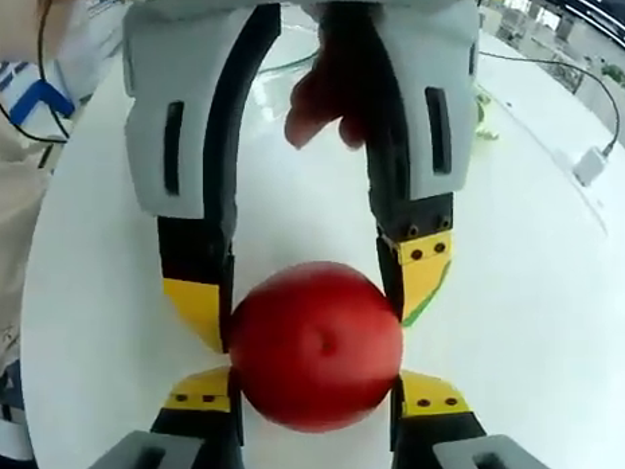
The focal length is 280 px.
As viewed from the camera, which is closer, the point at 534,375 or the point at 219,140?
the point at 219,140

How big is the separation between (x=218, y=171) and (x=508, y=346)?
0.591 ft

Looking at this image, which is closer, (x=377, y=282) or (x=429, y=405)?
(x=429, y=405)

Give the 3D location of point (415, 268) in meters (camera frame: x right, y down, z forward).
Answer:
(0.040, 0.013, 0.104)

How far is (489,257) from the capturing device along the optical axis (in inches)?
6.69

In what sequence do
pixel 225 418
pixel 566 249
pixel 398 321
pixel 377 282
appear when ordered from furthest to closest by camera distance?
1. pixel 566 249
2. pixel 377 282
3. pixel 398 321
4. pixel 225 418

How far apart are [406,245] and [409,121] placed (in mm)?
44

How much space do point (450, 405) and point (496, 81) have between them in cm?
54.8

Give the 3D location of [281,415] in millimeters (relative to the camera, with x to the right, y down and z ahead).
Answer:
(-12, 67, 89)

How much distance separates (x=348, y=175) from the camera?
20.2 centimetres

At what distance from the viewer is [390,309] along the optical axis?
0.367 feet

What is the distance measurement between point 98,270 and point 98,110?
24.6 cm

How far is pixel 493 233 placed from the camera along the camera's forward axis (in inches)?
7.18

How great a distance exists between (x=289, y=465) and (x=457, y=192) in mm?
215

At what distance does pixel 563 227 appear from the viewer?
19.4 centimetres

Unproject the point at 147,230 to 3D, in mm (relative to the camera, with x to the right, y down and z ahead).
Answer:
(-109, -3, 165)

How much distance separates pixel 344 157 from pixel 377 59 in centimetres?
14.4

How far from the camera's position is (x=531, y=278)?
0.161 metres

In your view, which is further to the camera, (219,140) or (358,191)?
(358,191)

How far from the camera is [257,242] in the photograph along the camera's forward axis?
166mm

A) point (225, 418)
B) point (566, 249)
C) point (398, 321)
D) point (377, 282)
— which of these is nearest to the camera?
point (225, 418)

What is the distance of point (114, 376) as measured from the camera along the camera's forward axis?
112 millimetres

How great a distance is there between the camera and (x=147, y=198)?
8.2 cm
